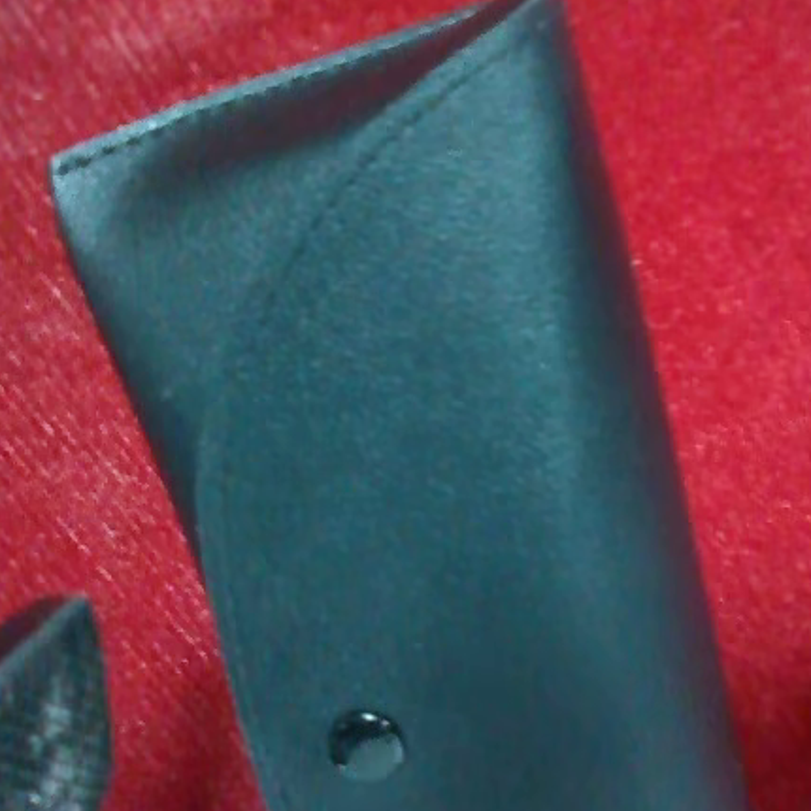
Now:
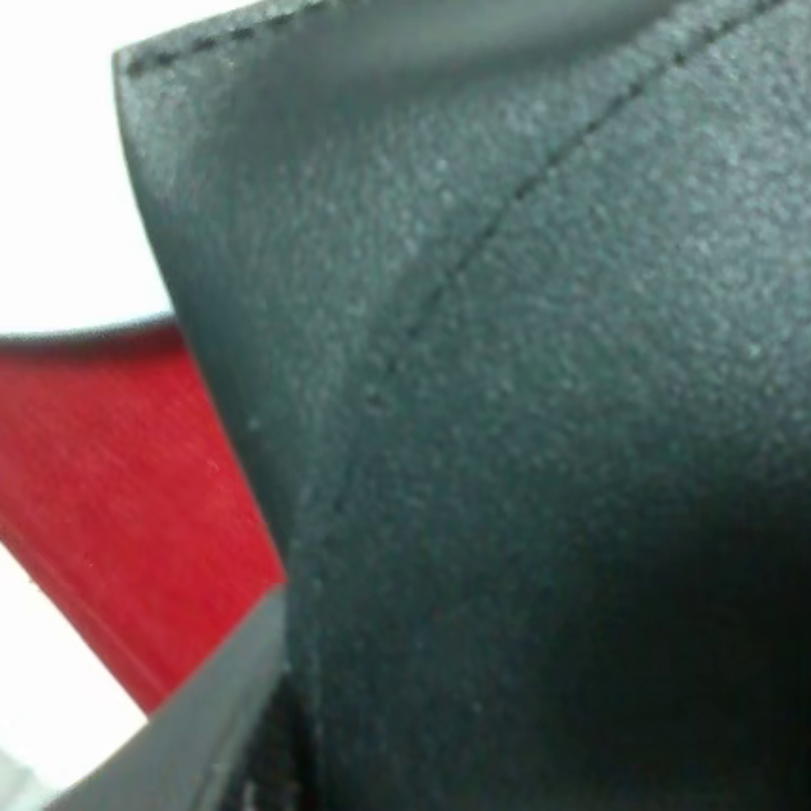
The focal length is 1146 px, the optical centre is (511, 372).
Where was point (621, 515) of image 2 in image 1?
moved
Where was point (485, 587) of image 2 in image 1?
moved
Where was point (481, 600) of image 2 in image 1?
moved
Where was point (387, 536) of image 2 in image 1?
moved
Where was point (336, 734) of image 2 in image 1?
moved
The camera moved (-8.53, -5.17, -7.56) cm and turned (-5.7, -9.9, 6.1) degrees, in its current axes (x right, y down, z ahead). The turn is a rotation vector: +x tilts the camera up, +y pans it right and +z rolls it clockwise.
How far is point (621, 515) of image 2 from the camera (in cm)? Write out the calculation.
Match in image 1: it moved, so can't triangulate
Depth by eye ≈ 7.9 cm
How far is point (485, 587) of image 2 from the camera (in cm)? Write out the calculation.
Match in image 1: it moved, so can't triangulate
Depth by eye ≈ 8.1 cm
